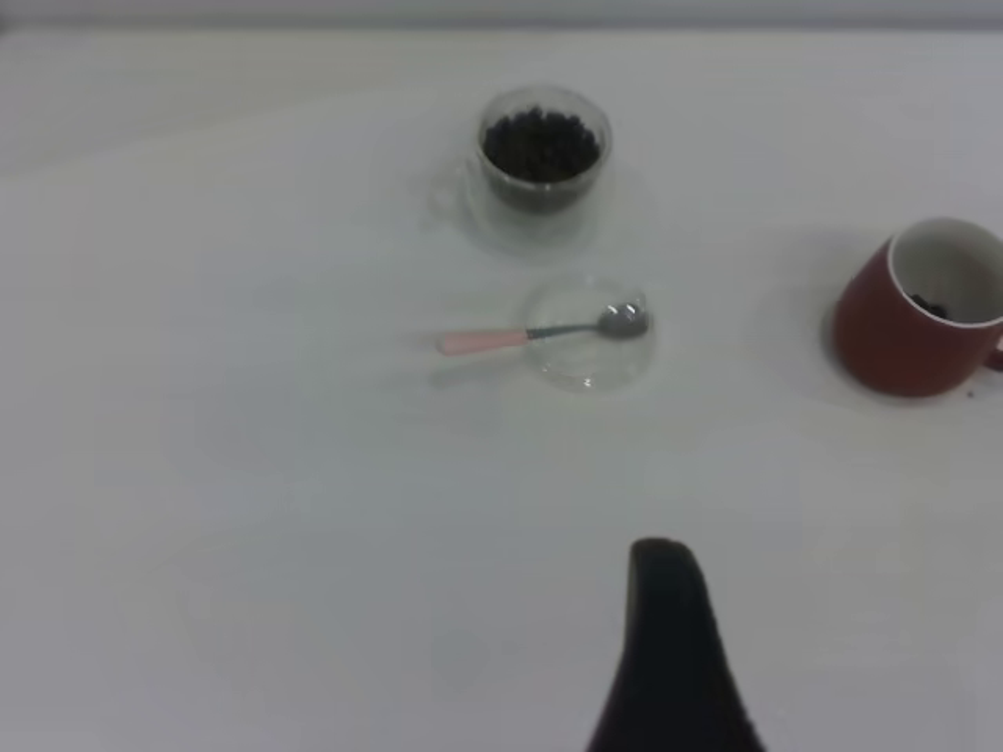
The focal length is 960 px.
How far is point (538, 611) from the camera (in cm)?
52.2
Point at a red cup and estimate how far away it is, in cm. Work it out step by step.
Location: (906, 351)
Opposite edges: (917, 224), (917, 395)
Size in the image = 395 - 224 = 171 px
True size ~ 10.1 cm
Distance from the camera = focal length * true size / size in the image = 960 * 10.1 / 171 = 56.7 cm
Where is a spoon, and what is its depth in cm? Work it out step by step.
Location: (621, 321)
Opposite edges: (440, 339), (649, 319)
Size in the image = sqrt((649 - 440)**2 + (339 - 319)**2) = 210 px
True size ~ 13.3 cm
Distance from the camera = focal length * true size / size in the image = 960 * 13.3 / 210 = 60.8 cm
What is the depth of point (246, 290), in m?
0.61
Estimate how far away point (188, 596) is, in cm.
51.9
